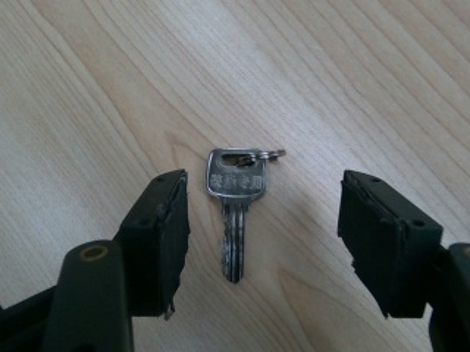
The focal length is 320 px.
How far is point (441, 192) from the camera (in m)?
0.132
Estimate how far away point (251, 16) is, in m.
0.143
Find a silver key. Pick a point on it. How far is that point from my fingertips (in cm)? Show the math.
Where the fingertips would meet: at (262, 194), depth: about 11.2 cm
Silver key: at (234, 179), depth: about 12.5 cm
Ahead = object depth - fingertip depth = 12.5 - 11.2 = 1.3 cm
Right of the fingertips: about -1.0 cm
Down from the fingertips: about -0.5 cm
Straight-line distance = sqrt(ahead^2 + right^2 + down^2) = sqrt(1.3^2 + (-1.0)^2 + (-0.5)^2) = 1.7 cm
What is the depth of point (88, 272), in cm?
6.1
